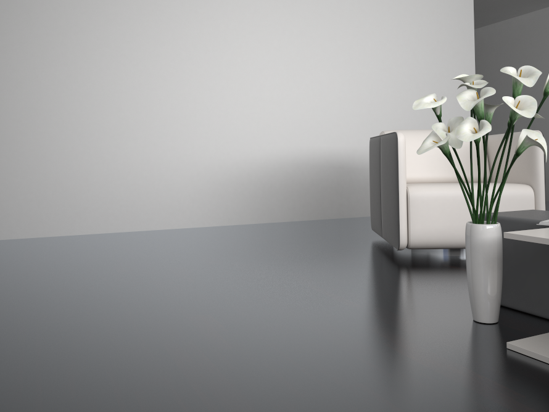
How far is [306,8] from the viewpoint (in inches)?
178

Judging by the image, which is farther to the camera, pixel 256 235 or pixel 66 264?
pixel 256 235

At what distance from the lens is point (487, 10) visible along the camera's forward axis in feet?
20.3

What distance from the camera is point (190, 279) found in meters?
2.44

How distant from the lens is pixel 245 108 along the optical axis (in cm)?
437

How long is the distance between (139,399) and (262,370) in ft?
1.01

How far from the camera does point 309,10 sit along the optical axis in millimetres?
4536

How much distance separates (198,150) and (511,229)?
2.80 meters

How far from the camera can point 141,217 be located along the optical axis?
410cm

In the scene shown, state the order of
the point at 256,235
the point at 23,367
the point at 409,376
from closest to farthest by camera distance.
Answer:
the point at 409,376 < the point at 23,367 < the point at 256,235

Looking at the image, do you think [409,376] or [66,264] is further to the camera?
[66,264]

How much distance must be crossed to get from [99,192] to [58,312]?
2.13m

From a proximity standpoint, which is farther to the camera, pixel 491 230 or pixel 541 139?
pixel 491 230

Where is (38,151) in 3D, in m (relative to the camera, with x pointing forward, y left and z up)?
(3.78, 1.64, 0.38)

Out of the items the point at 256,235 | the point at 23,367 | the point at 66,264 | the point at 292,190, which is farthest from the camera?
the point at 292,190

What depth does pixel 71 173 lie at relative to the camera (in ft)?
12.7

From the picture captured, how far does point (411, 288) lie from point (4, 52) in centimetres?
310

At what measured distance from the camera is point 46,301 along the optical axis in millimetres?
2100

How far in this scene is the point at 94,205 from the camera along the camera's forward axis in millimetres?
3964

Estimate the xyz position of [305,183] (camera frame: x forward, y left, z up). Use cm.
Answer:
(463, -26, 19)

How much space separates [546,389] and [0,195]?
138 inches

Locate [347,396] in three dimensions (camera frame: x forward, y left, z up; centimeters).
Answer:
(125, -16, -41)

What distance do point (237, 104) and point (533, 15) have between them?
416cm
